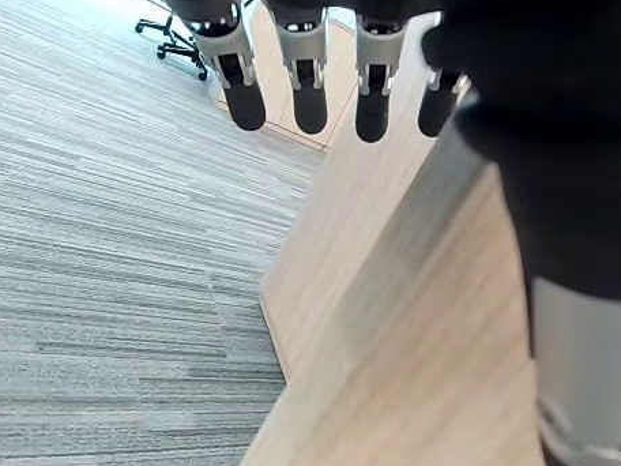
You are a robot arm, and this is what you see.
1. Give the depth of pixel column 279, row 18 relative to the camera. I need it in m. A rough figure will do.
0.13 m
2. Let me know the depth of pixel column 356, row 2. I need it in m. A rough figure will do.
0.08 m
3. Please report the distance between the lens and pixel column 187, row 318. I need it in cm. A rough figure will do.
81 cm
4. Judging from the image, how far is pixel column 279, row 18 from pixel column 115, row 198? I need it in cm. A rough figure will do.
100 cm
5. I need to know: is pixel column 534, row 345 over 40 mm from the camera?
yes
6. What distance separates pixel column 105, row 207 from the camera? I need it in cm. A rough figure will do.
98 cm
